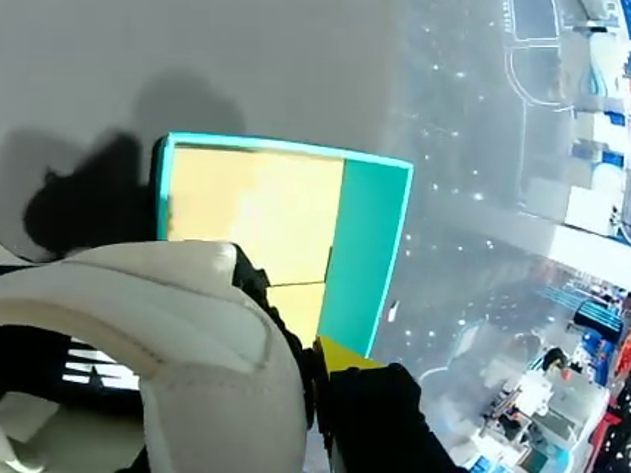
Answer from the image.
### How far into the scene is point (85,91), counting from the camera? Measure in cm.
28.1 centimeters.

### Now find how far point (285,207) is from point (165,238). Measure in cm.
22.8 centimeters.

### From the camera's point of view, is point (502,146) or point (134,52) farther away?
Point (502,146).

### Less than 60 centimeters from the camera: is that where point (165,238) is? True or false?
True.

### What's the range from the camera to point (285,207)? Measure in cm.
46.5 centimeters.

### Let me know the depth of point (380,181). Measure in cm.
42.9 centimeters.

